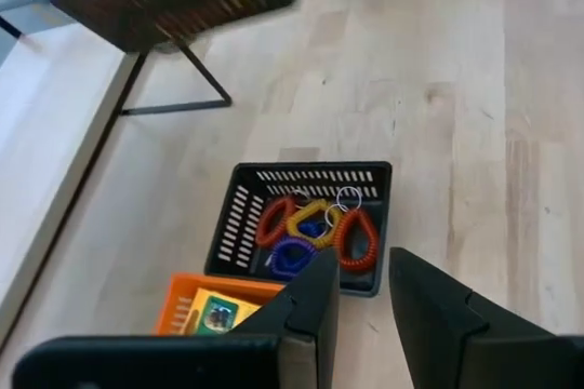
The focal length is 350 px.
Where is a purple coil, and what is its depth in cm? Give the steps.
Position in the image: (287, 266)
Edge pixels: (273, 272), (305, 240)
Size in the image = sqrt((305 - 273)^2 + (272 - 240)^2) = 45 px
Physical size: about 4.3 cm
Depth = focal length * physical size / size in the image = 350 * 4.3 / 45 = 33.4 cm
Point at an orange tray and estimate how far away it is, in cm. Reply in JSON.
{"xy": [255, 292], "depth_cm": 28.5}
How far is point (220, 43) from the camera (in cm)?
53.1
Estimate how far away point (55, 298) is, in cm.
42.2
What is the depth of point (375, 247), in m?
0.310
